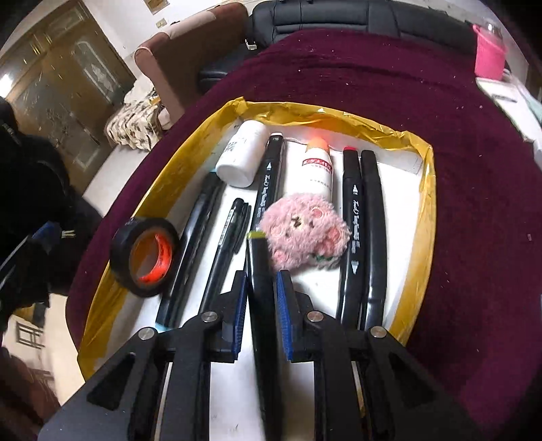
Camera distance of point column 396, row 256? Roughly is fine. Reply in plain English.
Point column 396, row 256 sits about 119 mm away.
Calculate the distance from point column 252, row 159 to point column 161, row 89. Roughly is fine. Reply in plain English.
Looks like 1240 mm.
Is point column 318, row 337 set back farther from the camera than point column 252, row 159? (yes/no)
no
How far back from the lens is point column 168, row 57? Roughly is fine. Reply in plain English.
It's roughly 807 mm from the lens.
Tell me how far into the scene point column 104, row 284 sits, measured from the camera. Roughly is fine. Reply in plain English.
Close to 156 mm.
